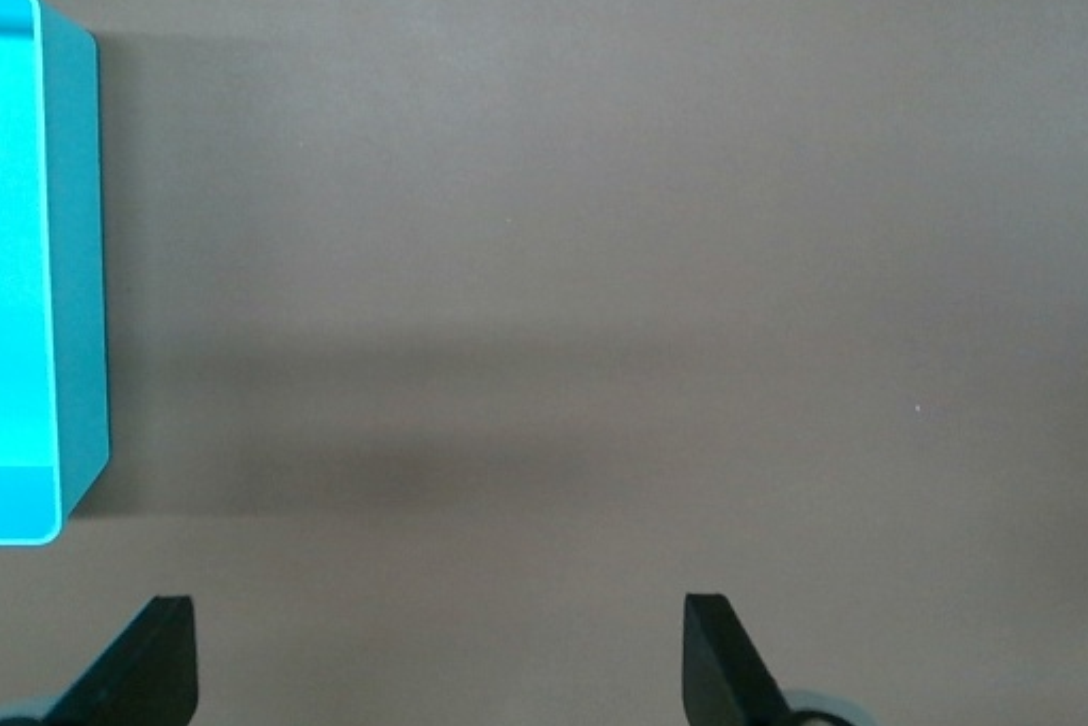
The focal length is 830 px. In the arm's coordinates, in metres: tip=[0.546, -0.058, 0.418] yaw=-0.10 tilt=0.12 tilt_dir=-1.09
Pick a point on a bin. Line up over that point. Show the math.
Bin: at (73, 267)
Where the gripper would land: (439, 274)
Offset right in the picture ≈ -0.225 m
Offset up in the picture ≈ 0.020 m
Picture right, in the arm's axes = (cos(yaw), sin(yaw)) = (cos(-0.10), sin(-0.10)) = (0.995, -0.100)
Picture up, in the arm's axes = (-sin(yaw), cos(yaw)) = (0.100, 0.995)
Move = offset right × picture right + offset up × picture up = -0.225 × (0.995, -0.100) + 0.020 × (0.100, 0.995) = (-0.222, 0.042) m
Target = tip + move = (0.546, -0.058) + (-0.222, 0.042) = (0.324, -0.016) m
Length of the move = √((-0.222)² + 0.042²) = 0.226 m
Lined up before the move (within 0.02 m)? 0.226 ≥ 0.02, so no
